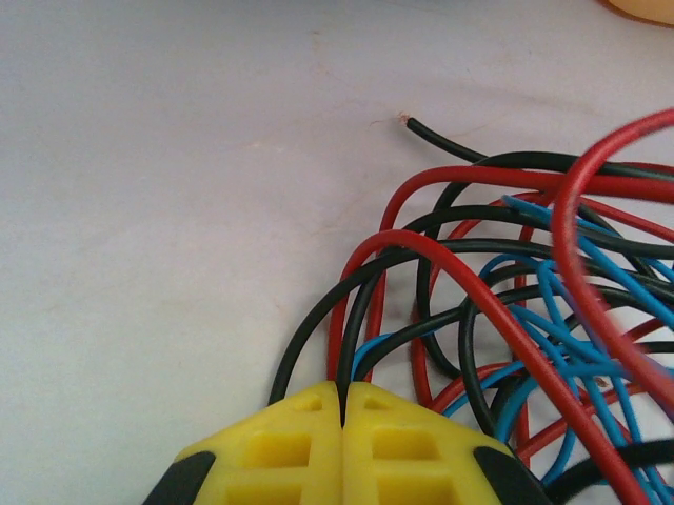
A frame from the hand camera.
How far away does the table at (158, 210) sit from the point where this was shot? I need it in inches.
4 inches

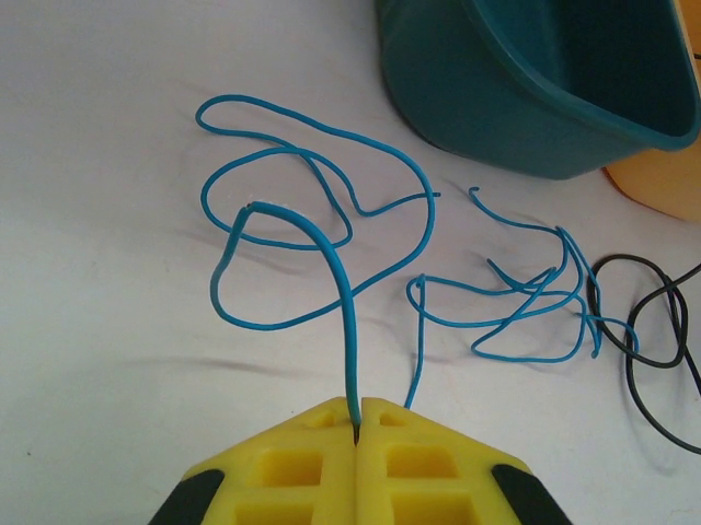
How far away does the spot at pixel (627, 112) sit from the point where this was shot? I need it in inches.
9 inches

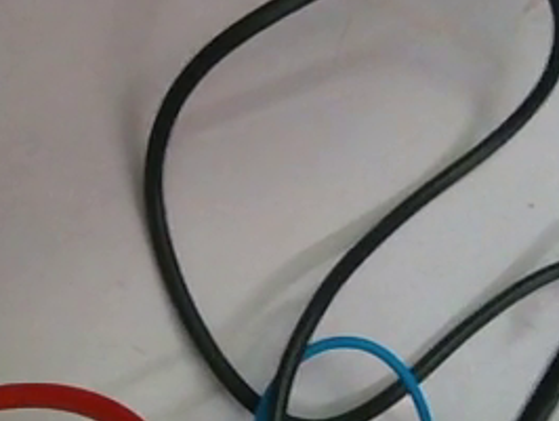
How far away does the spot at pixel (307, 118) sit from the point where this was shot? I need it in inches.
6 inches

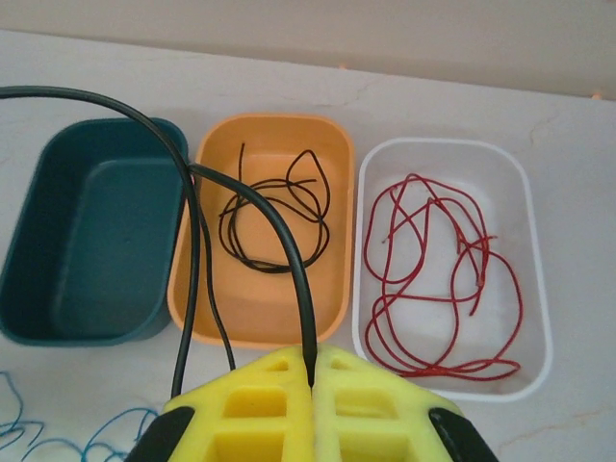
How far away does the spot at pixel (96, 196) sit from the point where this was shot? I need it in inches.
18 inches

